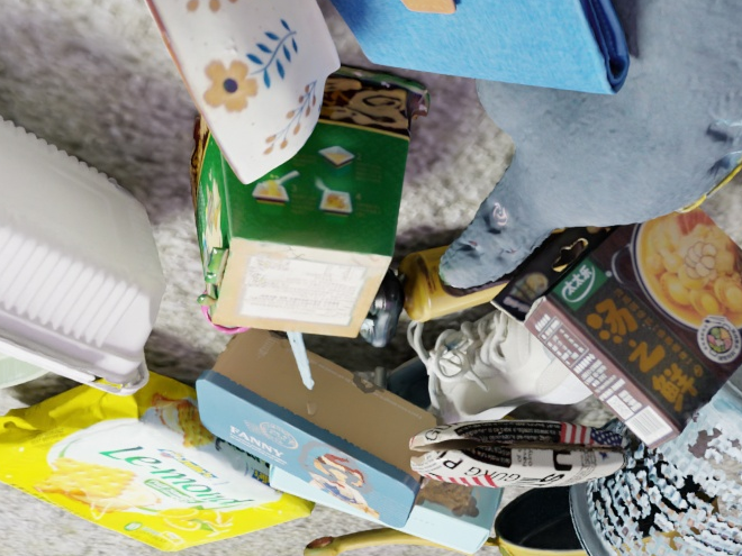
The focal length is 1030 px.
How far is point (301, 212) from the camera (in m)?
0.489
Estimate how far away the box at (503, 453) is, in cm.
68.9
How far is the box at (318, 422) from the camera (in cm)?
72.4
